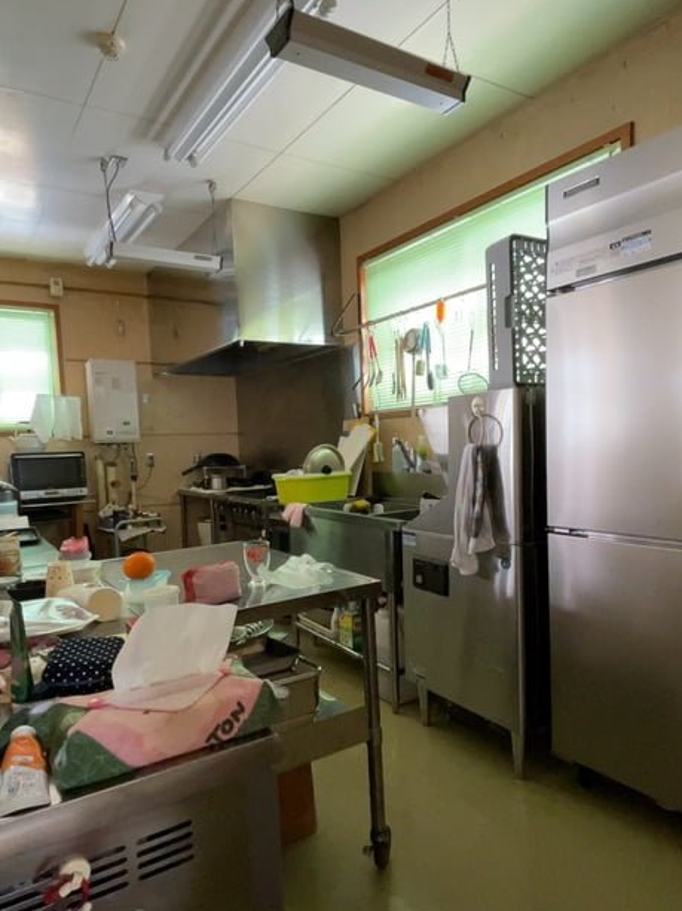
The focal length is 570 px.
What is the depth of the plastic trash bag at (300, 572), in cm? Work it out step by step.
Edges: (267, 573), (333, 573)
Physical span ≈ 18.7 cm
Span in the image = 333 - 267 = 66 px
Depth = focal length * physical span / span in the image = 570 * 18.7 / 66 = 161.5 cm
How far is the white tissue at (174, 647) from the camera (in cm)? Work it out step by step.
Edges: (118, 654), (232, 631)
Physical span ≈ 17.0 cm
Span in the image = sqrt((232 - 118)^2 + (654 - 631)^2) = 116 px
Depth = focal length * physical span / span in the image = 570 * 17.0 / 116 = 83.5 cm
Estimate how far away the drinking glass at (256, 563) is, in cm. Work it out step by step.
Edges: (254, 540), (260, 587)
Physical span ≈ 15.2 cm
Span in the image = sqrt((260 - 254)^2 + (587 - 540)^2) = 47 px
Depth = focal length * physical span / span in the image = 570 * 15.2 / 47 = 184.3 cm
